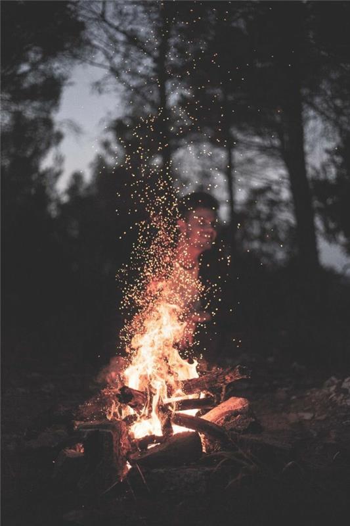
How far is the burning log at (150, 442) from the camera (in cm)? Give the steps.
Endpoints: (134, 447), (164, 436)
True span ~ 24.6 cm
Apparent span = sqrt((164 - 134)**2 + (447 - 436)**2) = 32 px
Focal length ~ 500 px
Depth = focal length * true span / apparent span = 500 * 24.6 / 32 = 384.4 cm
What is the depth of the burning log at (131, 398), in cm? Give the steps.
Endpoints: (118, 391), (146, 404)
True span ~ 25.4 cm
Apparent span = sqrt((146 - 118)**2 + (404 - 391)**2) = 31 px
Depth = focal length * true span / apparent span = 500 * 25.4 / 31 = 409.7 cm
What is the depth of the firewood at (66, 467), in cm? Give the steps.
Endpoints: (68, 448), (68, 487)
True span ~ 27.9 cm
Apparent span = 487 - 448 = 39 px
Depth = focal length * true span / apparent span = 500 * 27.9 / 39 = 357.7 cm
